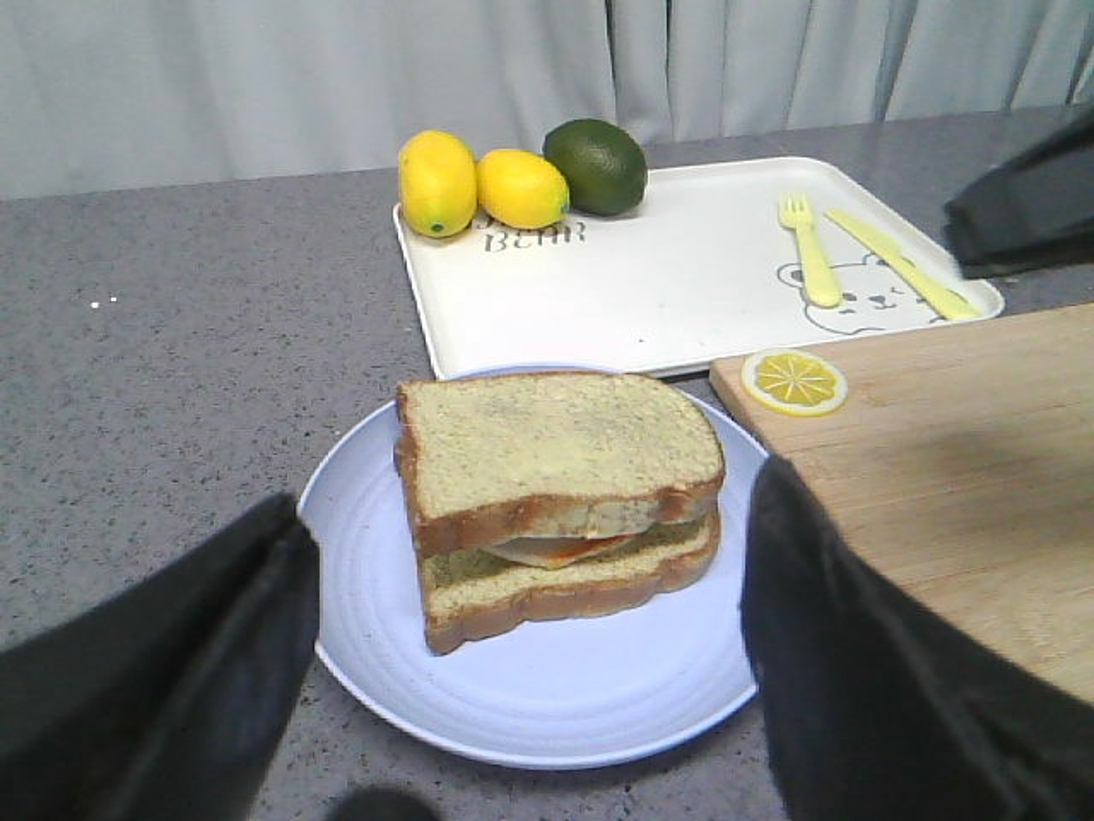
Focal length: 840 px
Width of the sandwich please.
Options: 493 mm | 260 mm | 137 mm | 72 mm
Answer:
137 mm
Estimate depth: the sandwich.
Options: 156 mm | 72 mm | 337 mm
Answer:
337 mm
Estimate depth: the white tray near (670, 286).
Options: 1143 mm | 295 mm | 581 mm | 150 mm
Answer:
581 mm
